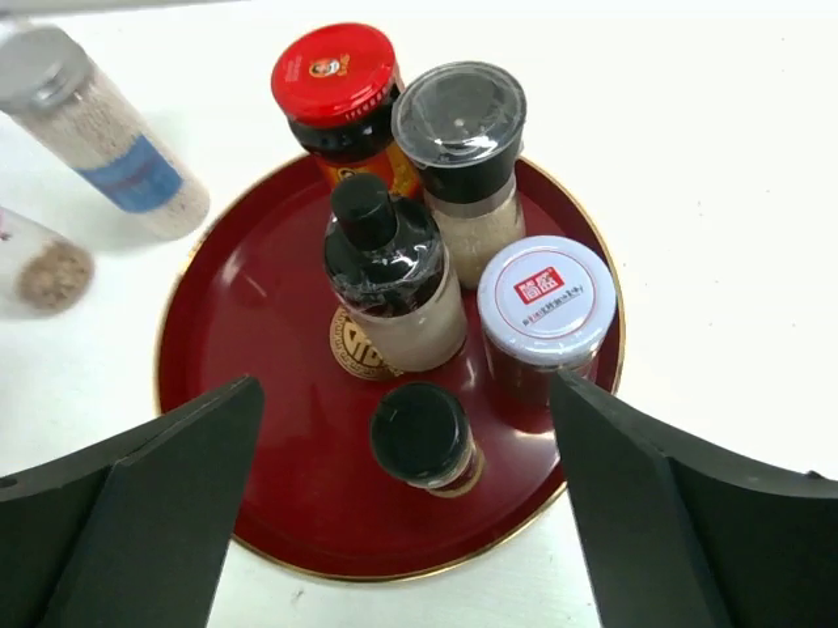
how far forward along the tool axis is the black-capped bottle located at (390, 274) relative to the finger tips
8.3cm ahead.
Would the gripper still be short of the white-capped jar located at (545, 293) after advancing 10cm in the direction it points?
no
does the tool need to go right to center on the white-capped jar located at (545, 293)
yes
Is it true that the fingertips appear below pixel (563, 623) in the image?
No.
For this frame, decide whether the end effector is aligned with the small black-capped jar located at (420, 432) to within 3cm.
no
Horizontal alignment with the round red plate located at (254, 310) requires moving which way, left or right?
It's left for the round red plate.
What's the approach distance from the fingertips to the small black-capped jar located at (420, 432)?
Approx. 1.7cm.
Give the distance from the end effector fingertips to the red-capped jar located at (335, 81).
17.5cm.
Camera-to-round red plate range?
Somewhere near 37.0cm.
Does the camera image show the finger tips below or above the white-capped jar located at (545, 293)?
In the camera image, the finger tips are below the white-capped jar located at (545, 293).
